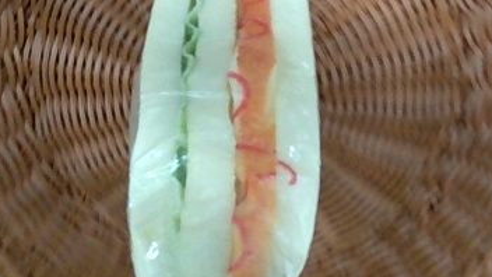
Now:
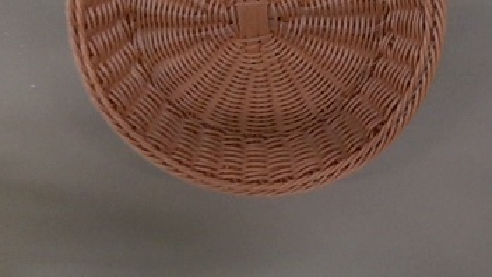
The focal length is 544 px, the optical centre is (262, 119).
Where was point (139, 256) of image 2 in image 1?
out of view
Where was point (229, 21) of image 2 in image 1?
hidden
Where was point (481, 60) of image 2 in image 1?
out of view
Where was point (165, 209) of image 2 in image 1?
out of view
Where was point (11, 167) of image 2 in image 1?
out of view
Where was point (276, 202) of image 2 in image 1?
out of view
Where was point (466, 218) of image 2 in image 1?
out of view
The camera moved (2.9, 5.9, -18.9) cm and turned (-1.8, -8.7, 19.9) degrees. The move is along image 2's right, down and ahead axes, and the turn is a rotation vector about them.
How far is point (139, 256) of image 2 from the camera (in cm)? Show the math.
Match in image 1: out of view, so can't triangulate
Depth: about 57.5 cm
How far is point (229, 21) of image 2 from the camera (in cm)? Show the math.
Match in image 1: hidden, so can't triangulate
Depth: about 46.6 cm
